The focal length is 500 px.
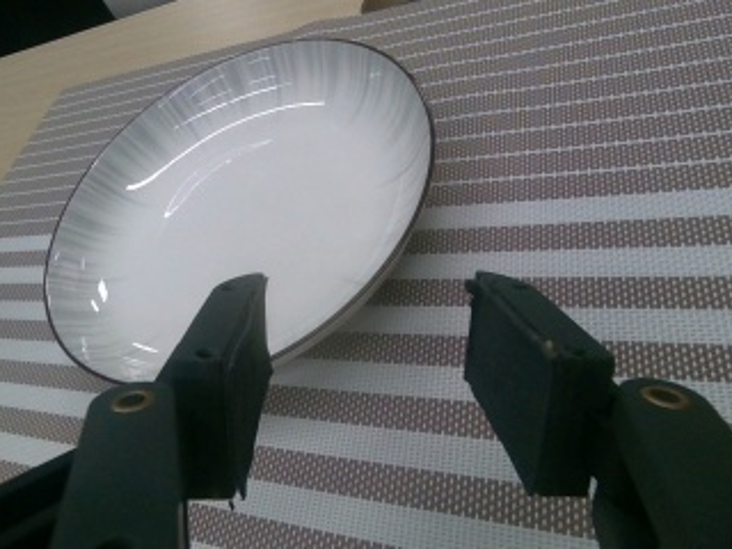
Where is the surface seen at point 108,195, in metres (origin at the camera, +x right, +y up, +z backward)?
(-0.133, 0.041, -0.247)

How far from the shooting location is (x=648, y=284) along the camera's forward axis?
167 millimetres

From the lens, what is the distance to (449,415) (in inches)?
6.41

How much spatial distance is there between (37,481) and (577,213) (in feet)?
0.596

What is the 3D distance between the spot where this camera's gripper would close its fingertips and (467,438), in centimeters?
7.1

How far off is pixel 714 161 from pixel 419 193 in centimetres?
10.4

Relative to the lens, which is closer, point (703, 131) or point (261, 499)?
point (261, 499)

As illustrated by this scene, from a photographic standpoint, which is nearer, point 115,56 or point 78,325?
point 78,325

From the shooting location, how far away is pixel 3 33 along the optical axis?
42.70 inches

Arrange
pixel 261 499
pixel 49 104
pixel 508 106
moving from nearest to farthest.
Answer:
1. pixel 261 499
2. pixel 508 106
3. pixel 49 104

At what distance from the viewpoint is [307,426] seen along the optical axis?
175 mm

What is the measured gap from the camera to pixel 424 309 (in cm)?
18.6

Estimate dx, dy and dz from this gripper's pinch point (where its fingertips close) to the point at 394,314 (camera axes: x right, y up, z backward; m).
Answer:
(0.011, -0.009, -0.076)

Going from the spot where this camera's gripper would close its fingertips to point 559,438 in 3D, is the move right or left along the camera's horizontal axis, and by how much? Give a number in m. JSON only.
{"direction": "right", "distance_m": 0.029}

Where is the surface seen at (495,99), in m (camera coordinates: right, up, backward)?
(0.059, 0.080, -0.233)

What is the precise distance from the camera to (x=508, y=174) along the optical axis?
208 millimetres

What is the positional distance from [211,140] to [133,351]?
12.5cm

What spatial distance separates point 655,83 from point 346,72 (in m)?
0.130

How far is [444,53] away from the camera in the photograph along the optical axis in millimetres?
262

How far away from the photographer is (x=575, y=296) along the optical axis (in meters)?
0.172

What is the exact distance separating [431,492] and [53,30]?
1494 millimetres

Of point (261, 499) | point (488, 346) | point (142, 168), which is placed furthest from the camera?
point (142, 168)

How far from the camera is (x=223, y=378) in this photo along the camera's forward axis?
71 millimetres

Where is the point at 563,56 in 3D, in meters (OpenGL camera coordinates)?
(0.090, 0.100, -0.235)

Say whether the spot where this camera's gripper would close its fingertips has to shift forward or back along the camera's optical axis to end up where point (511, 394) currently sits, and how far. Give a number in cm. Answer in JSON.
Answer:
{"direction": "back", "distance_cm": 2.9}

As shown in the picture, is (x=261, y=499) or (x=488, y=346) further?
(x=261, y=499)

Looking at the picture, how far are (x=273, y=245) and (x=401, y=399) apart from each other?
92mm
